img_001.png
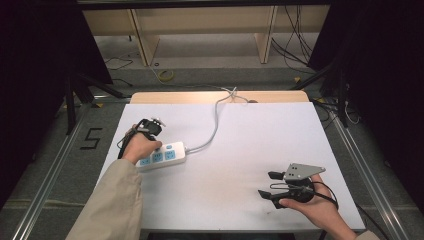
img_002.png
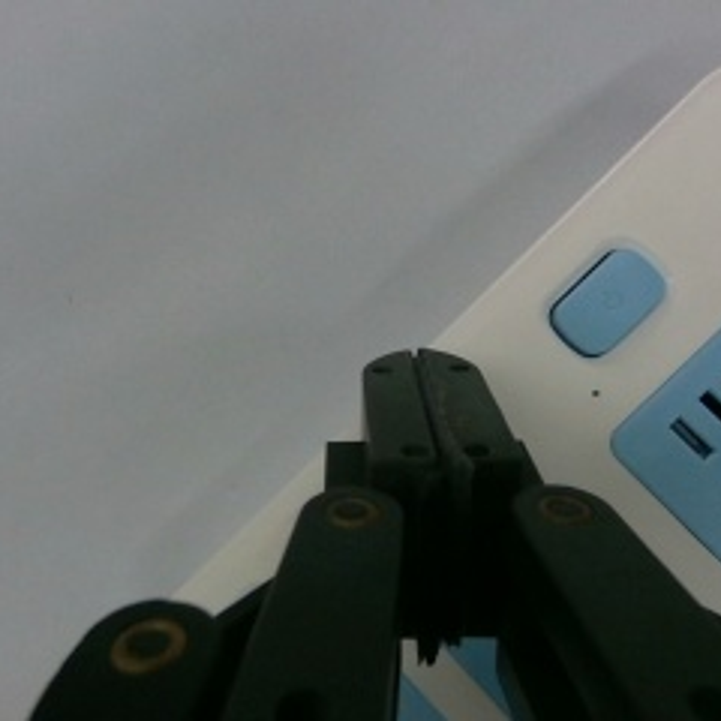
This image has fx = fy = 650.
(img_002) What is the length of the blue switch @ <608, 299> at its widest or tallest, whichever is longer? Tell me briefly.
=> 0.7 inches.
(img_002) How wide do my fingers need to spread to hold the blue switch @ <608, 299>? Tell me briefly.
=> About 0.5 inches.
